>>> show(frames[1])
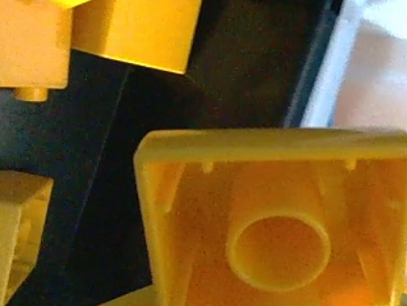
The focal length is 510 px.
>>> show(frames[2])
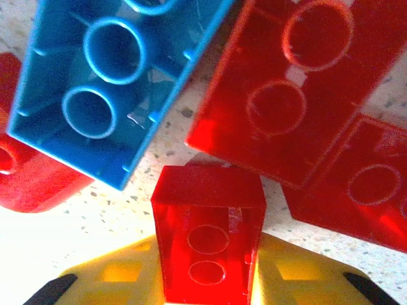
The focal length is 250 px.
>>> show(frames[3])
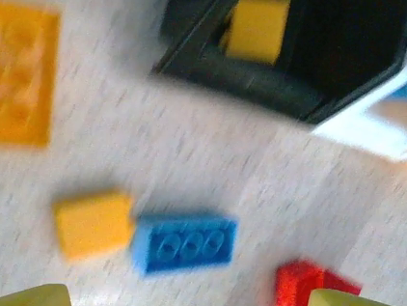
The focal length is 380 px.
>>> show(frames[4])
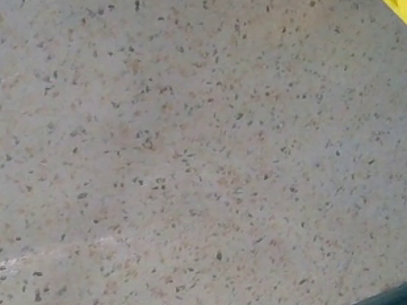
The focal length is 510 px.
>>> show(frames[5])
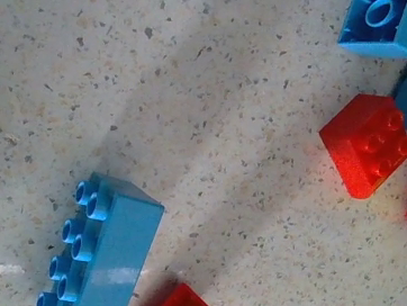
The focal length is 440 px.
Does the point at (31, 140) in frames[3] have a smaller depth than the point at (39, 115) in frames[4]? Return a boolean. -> True
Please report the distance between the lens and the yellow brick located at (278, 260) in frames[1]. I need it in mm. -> 69 millimeters.
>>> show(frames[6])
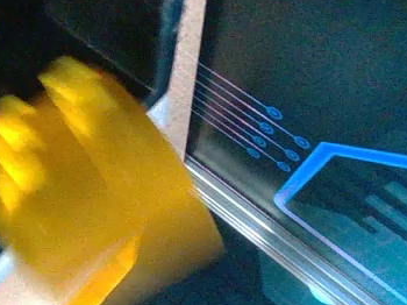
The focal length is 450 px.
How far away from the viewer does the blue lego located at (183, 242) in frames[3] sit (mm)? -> 226 millimeters.
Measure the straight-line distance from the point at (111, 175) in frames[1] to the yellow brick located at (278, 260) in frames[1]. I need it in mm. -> 131 millimeters.
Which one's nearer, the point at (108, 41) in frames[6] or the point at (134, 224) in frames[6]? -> The point at (134, 224) in frames[6].
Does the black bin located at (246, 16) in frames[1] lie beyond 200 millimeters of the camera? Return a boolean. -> False
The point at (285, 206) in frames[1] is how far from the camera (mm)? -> 62 millimeters.
